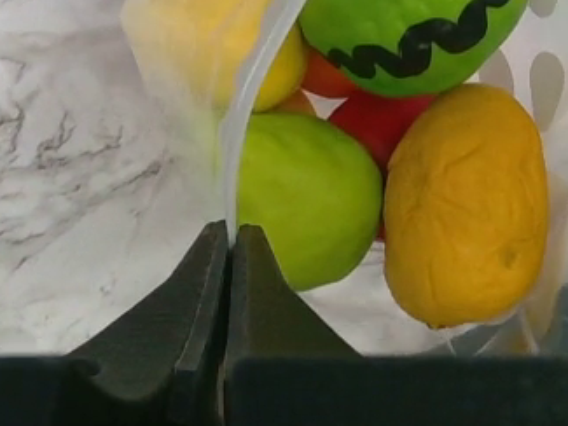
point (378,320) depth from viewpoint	45.7 cm
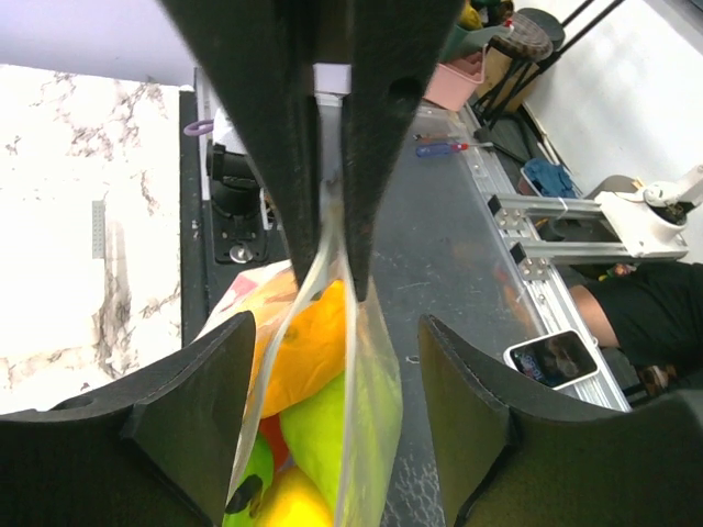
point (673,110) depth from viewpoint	193.3 cm
